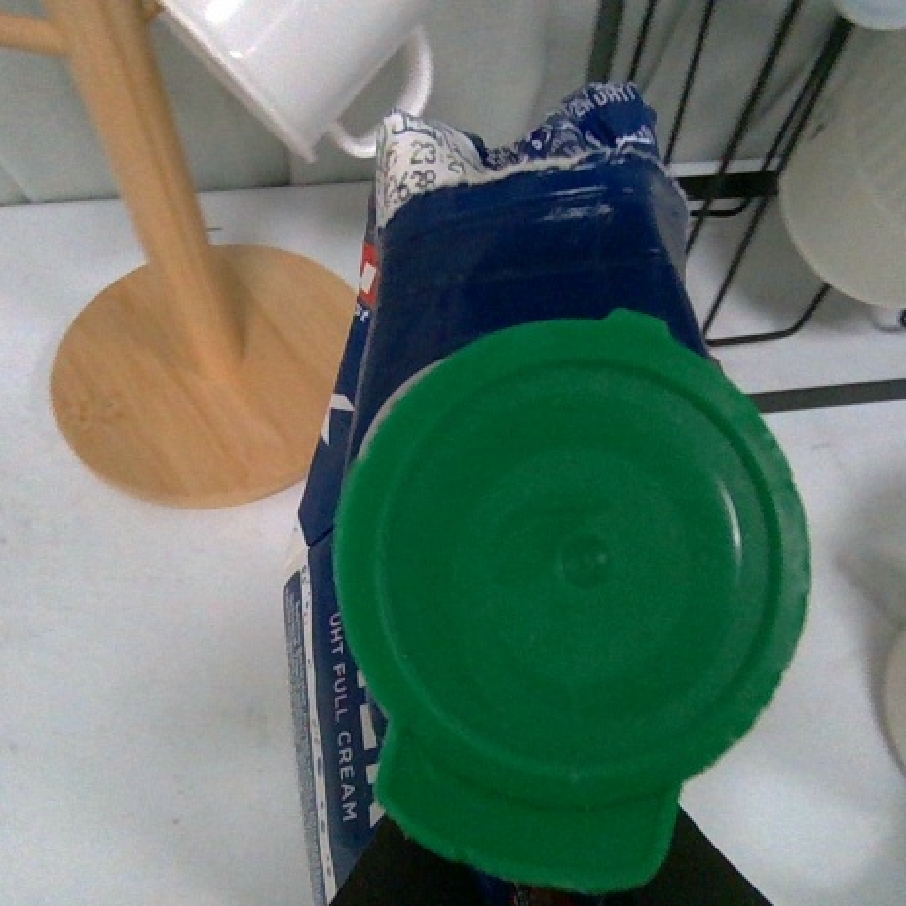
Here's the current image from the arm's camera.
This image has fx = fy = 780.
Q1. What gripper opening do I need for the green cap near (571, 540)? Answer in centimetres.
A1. Approx. 3.3 centimetres.

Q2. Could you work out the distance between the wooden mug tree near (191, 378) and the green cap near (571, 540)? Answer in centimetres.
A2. Approx. 26.0 centimetres.

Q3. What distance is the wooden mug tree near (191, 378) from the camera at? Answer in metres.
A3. Approx. 0.295 metres.

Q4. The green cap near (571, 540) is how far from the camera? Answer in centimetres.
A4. Approx. 5.8 centimetres.

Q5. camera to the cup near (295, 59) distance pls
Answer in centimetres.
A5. Approx. 19.4 centimetres.

